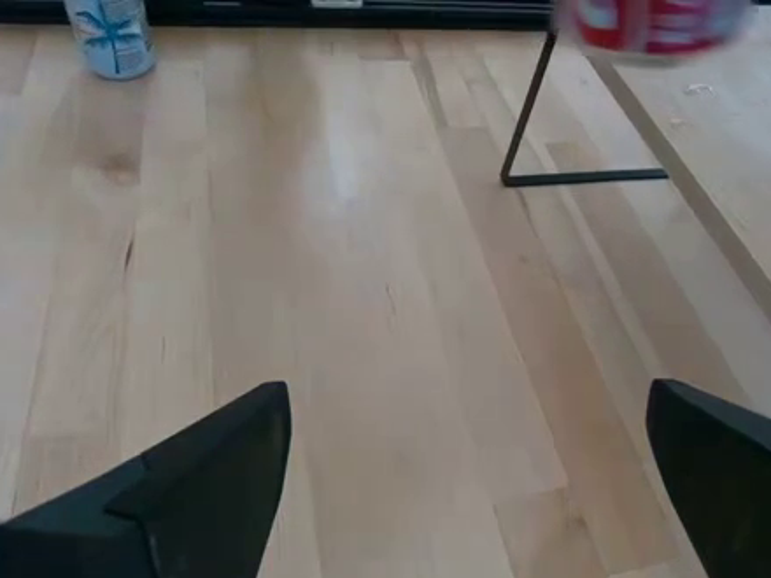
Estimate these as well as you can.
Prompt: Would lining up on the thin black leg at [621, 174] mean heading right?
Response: yes

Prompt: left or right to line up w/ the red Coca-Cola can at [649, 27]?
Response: right

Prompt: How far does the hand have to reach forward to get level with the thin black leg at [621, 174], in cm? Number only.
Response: 39.9

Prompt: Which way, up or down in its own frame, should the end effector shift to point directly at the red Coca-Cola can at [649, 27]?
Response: up

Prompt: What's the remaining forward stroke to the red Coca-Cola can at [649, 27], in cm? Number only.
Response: 16.3

